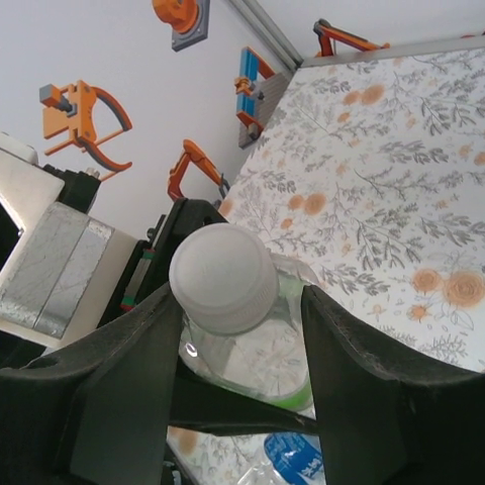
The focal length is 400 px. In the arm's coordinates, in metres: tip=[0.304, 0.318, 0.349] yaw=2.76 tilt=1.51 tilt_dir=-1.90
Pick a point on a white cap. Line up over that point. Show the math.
White cap: at (222, 277)
Where the gripper would land: (241, 292)
Gap right in the picture: about 0.017 m, ignoring height (the point only appears left of the landing spot because of the viewpoint)
Gap up in the picture: about -0.012 m, ignoring height (the point only appears above the landing spot because of the viewpoint)
Picture right, in the arm's axes = (cos(yaw), sin(yaw)) = (cos(2.76), sin(2.76)) = (-0.928, 0.372)
Picture up, in the arm's axes = (-sin(yaw), cos(yaw)) = (-0.372, -0.928)
Move = gap right * picture right + gap up * picture up = 0.017 * (-0.928, 0.372) + (-0.012) * (-0.372, -0.928) = (-0.011, 0.017) m
Target = tip + move = (0.304, 0.318) + (-0.011, 0.017) = (0.293, 0.335) m
Length of the move = sqrt((-0.011)^2 + 0.017^2) = 0.02025 m
Already lined up (within 0.02 m)? 0.02025 >= 0.02, so no
